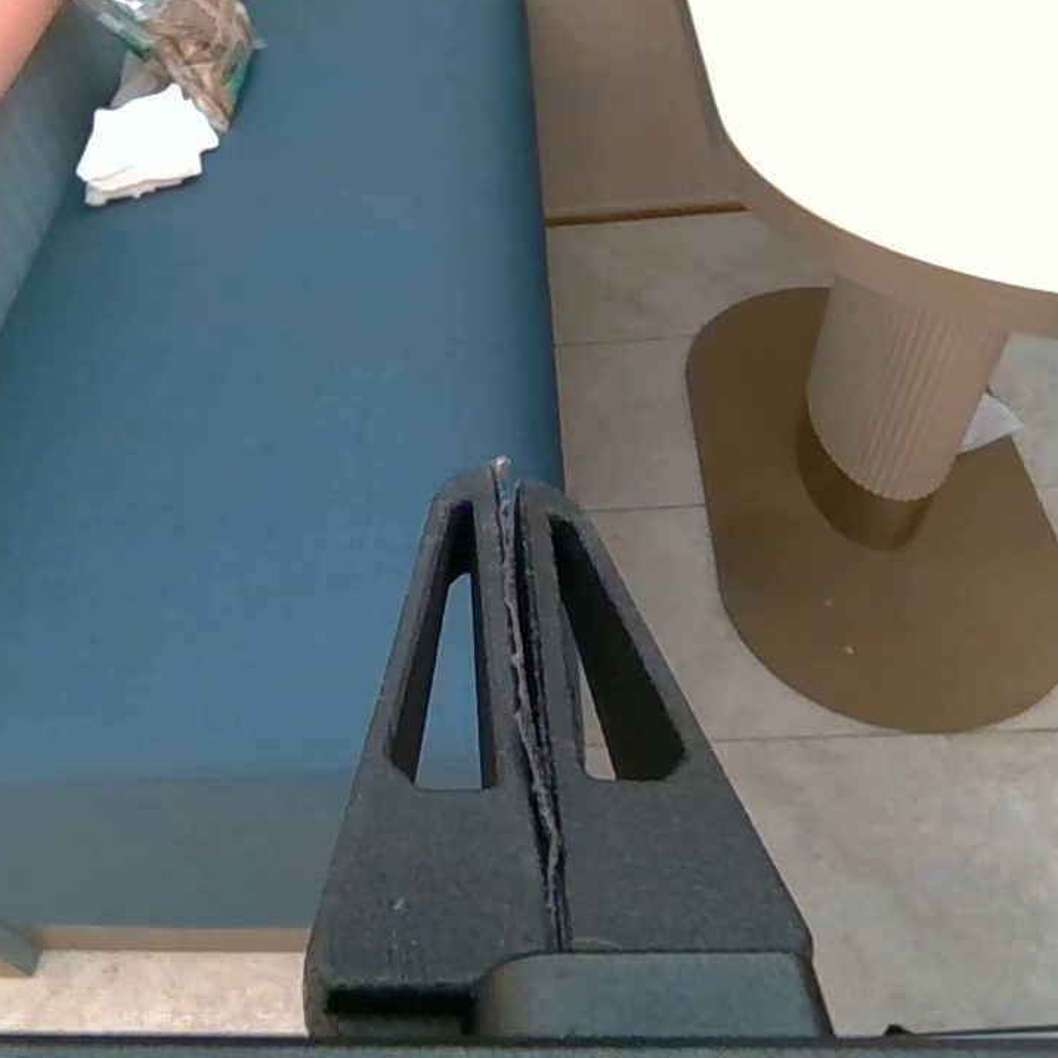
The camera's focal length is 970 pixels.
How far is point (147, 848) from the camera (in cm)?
72.6
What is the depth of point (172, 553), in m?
0.716
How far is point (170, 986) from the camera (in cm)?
97.6
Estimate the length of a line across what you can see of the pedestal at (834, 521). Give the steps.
Actual size: about 43.0 cm
Endpoints: (715, 555), (1023, 468)
Apparent size = sqrt((1023 - 715)^2 + (555 - 468)^2) = 320 px
